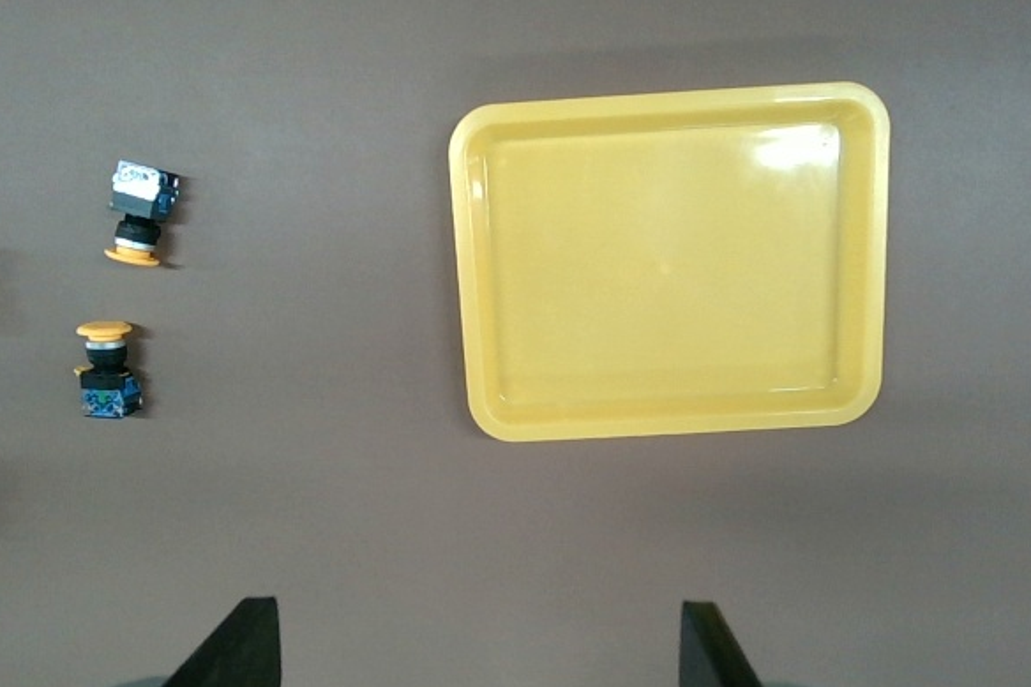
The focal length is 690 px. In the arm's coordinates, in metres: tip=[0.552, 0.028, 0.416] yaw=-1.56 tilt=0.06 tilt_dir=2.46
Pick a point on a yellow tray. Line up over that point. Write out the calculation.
Yellow tray: pixel (671, 253)
Spot straight below the gripper: (533, 356)
Offset right in the image ≈ 0.113 m
Offset up in the image ≈ 0.085 m
Image right, in the arm's axes = (cos(yaw), sin(yaw)) = (cos(-1.56), sin(-1.56)) = (0.011, -1.000)
Image up, in the arm's axes = (-sin(yaw), cos(yaw)) = (1.000, 0.011)
Move = offset right × image right + offset up × image up = 0.113 × (0.011, -1.000) + 0.085 × (1.000, 0.011) = (0.086, -0.112) m
New position = tip + move = (0.552, 0.028) + (0.086, -0.112) = (0.638, -0.084) m
Distance to move = √(0.086² + (-0.112)²) = 0.141 m
Lined up before the move (within 0.02 m)? 0.141 ≥ 0.02, so no
